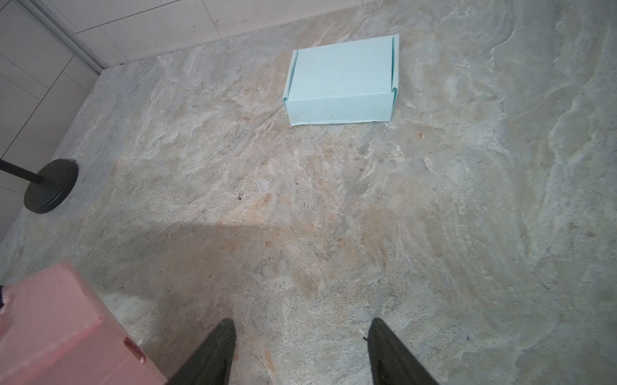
the light blue box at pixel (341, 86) observed depth (cm) ... 29.8
end effector centering move for the light blue box (cm; use signs: + is right and down) ... [6.5, -9.3]
